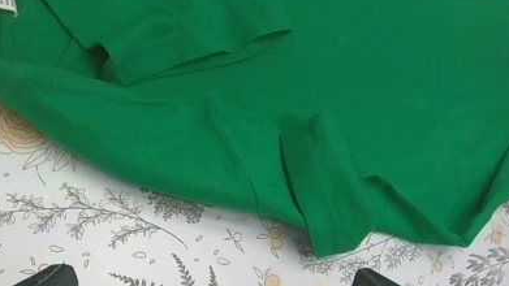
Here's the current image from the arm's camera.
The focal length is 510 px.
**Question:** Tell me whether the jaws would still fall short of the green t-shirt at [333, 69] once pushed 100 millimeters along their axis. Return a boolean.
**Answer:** true

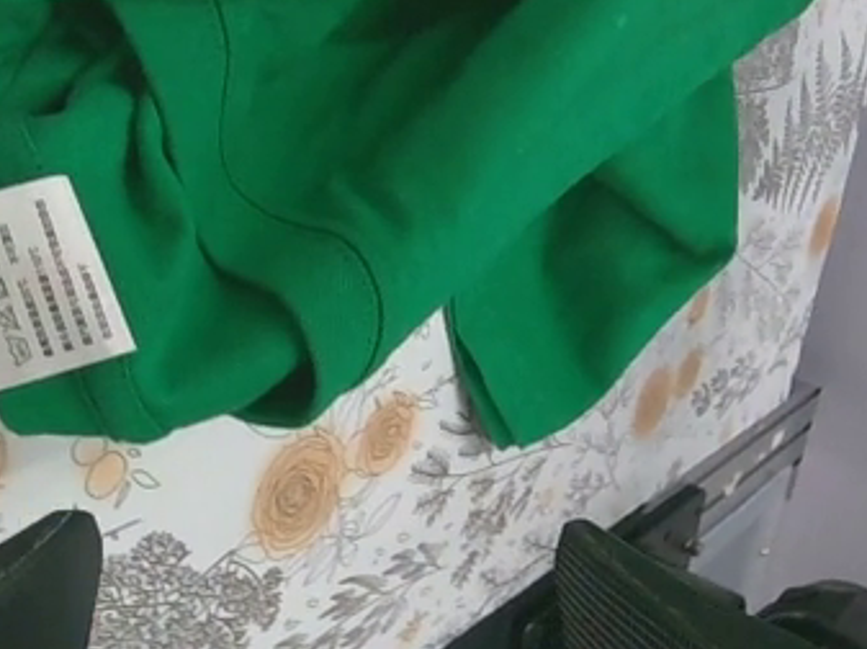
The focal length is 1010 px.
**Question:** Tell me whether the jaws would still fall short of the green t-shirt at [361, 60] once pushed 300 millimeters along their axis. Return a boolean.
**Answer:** false

